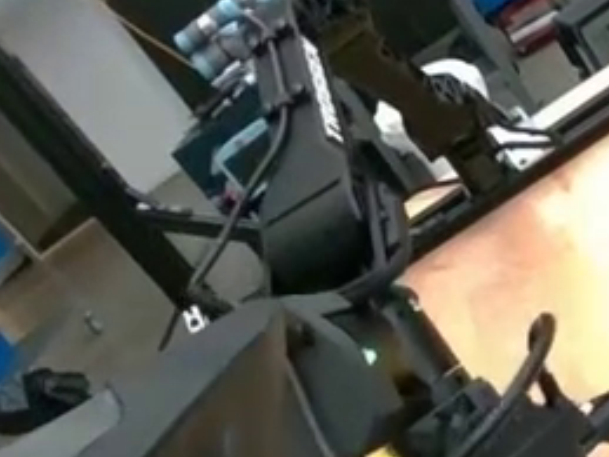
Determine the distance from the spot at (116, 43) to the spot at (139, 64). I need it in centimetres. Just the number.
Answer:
20.0
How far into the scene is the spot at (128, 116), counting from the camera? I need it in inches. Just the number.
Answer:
201.1
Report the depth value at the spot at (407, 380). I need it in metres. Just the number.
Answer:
0.375
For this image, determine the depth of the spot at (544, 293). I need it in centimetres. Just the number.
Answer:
65.6
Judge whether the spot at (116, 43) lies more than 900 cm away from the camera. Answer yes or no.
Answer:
no
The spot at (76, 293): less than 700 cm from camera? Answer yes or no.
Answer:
yes
